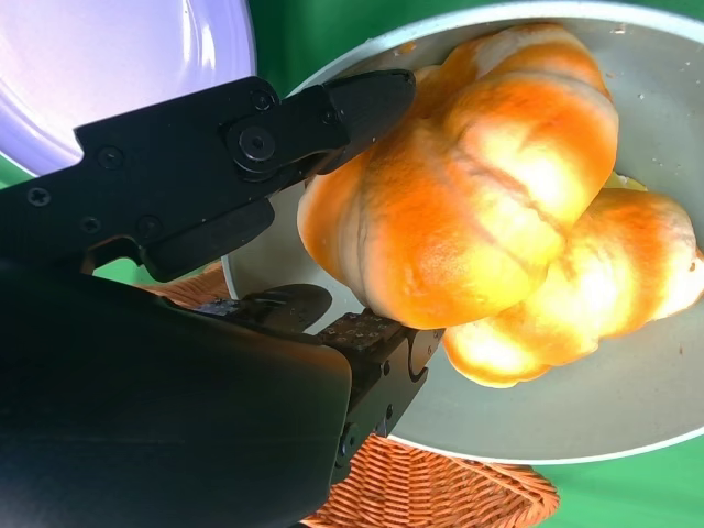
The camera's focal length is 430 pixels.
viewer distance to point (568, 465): 37 centimeters
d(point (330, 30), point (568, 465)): 38 centimeters
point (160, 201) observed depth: 7 centimeters
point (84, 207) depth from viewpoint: 6 centimeters
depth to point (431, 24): 11 centimeters
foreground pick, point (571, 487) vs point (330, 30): Point (330, 30)
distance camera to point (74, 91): 23 centimeters
